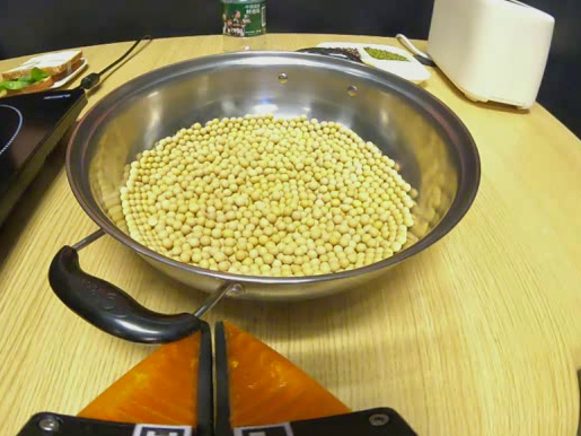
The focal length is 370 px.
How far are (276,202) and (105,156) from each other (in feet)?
0.425

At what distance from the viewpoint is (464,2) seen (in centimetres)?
34.9

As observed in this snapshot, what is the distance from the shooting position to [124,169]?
25.2cm

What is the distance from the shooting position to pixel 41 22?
1.900 ft

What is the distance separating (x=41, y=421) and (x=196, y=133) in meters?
0.290

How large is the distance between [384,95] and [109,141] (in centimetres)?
23.3

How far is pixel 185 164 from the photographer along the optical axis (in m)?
0.282

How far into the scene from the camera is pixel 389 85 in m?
0.292

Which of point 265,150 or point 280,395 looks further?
point 265,150

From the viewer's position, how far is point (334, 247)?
0.764ft

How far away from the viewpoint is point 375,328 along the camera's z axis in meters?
0.197

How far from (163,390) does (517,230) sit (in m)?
0.276

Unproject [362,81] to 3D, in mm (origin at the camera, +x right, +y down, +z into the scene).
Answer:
(71, -136, 307)

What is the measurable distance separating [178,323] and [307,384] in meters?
0.057

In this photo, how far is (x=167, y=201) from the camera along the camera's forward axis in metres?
0.250

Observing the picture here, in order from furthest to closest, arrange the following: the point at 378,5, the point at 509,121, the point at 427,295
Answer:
the point at 378,5
the point at 509,121
the point at 427,295

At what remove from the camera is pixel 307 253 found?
0.748 ft

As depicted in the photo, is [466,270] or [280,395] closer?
[280,395]

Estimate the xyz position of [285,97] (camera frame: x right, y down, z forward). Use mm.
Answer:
(-1, -132, 339)

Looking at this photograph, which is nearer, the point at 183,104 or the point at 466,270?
the point at 466,270

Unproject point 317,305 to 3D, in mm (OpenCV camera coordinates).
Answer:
(18, 58, 209)

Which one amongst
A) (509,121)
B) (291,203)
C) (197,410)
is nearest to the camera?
(197,410)

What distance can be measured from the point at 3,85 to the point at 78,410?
1.739ft
